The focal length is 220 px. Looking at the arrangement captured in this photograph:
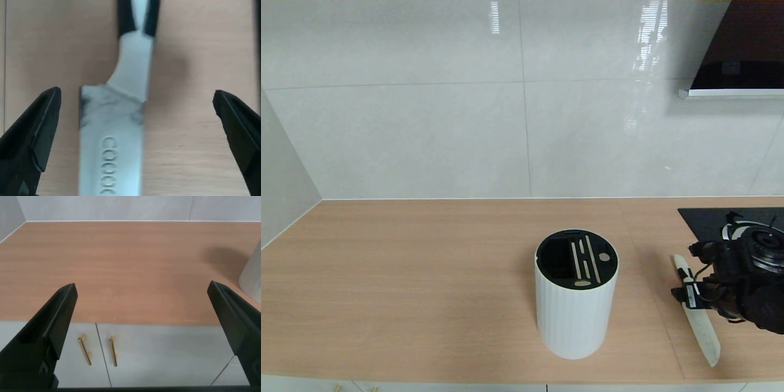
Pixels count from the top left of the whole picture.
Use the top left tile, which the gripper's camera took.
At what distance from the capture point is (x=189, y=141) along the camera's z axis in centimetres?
17.0

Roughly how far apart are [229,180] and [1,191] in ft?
0.540

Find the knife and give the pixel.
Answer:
[110, 146]

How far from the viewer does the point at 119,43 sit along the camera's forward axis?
0.562 ft

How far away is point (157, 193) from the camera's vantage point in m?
0.161

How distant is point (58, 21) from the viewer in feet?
0.551

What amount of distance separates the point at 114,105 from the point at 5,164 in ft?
0.288

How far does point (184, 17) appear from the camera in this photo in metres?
0.180

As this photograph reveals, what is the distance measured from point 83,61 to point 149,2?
66 mm

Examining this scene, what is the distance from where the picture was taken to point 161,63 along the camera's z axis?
0.568 feet

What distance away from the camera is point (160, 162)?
0.164 metres

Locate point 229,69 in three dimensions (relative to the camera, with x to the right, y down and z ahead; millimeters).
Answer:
(82, -24, 181)

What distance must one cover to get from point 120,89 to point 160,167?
6.8 centimetres

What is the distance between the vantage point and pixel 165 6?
179mm

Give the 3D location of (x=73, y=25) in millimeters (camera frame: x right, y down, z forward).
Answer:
(-45, -58, 169)
